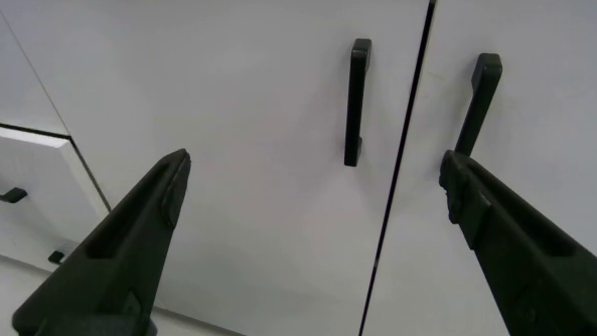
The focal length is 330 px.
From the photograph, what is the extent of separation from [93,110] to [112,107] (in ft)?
0.104

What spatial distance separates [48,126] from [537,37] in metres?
0.500

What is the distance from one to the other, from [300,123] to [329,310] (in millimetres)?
320

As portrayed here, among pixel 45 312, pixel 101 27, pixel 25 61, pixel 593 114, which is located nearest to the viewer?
pixel 45 312

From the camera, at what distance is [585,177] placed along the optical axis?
0.807 feet

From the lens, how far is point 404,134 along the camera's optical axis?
0.895 feet

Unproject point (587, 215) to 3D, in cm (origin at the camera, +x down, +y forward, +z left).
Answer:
(3.9, 26.6, -23.4)

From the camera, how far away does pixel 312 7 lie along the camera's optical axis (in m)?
0.225

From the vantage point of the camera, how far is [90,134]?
38.8 centimetres

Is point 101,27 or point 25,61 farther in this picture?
point 25,61

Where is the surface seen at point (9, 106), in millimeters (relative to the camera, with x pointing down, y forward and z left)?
(-77, 401, 360)

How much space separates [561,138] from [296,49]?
200 mm

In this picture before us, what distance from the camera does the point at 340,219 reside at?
0.352m

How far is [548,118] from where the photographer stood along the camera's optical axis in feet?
0.743

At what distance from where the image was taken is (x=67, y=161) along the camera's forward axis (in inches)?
16.79

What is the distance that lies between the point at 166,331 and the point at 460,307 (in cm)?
55.5

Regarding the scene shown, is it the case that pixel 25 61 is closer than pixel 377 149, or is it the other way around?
pixel 377 149

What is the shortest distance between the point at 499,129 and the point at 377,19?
12.1 centimetres

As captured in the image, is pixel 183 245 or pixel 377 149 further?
pixel 183 245

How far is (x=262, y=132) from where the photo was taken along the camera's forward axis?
307 millimetres

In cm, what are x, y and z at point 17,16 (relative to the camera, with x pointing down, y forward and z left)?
(-14.4, 30.5, 26.6)

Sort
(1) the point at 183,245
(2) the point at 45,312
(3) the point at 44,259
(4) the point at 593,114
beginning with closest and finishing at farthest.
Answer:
1. (2) the point at 45,312
2. (4) the point at 593,114
3. (1) the point at 183,245
4. (3) the point at 44,259

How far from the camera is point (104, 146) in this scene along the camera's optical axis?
394mm
